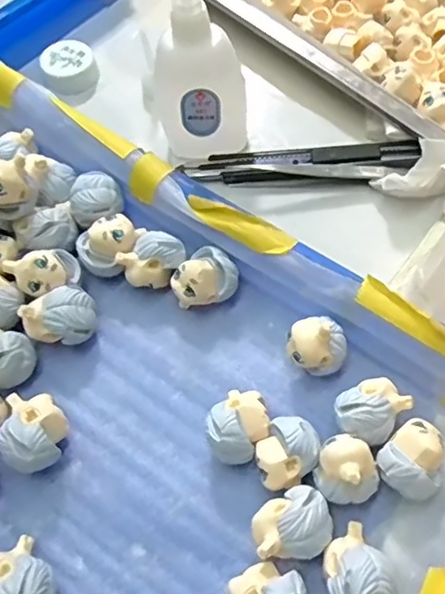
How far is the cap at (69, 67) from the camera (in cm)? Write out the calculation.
Opposite edges: (39, 67), (97, 67)
Actual span ≈ 3.2 cm
Span in pixels = 97 - 39 = 58 px
Focal length ≈ 580 px
Distance from the camera = focal length · actual span / span in pixels = 580 · 3.2 / 58 = 32.0 cm
